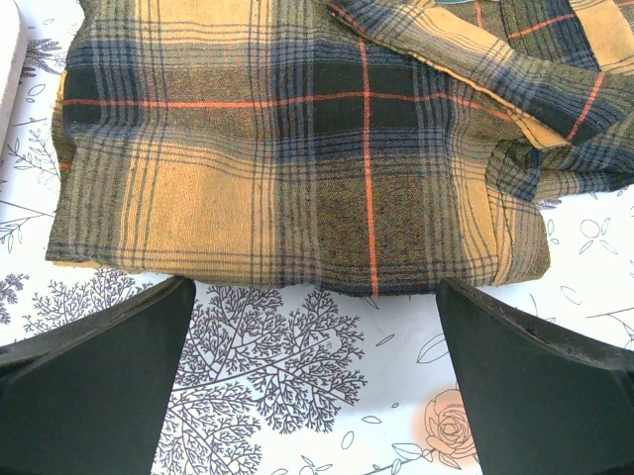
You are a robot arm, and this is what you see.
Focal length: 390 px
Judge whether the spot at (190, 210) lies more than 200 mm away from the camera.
no
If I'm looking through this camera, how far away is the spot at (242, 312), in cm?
Roughly 16.6 cm from the viewpoint.
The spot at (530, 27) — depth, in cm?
18.6 cm or so.
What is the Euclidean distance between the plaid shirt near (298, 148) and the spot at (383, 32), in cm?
It's about 6.3 cm.
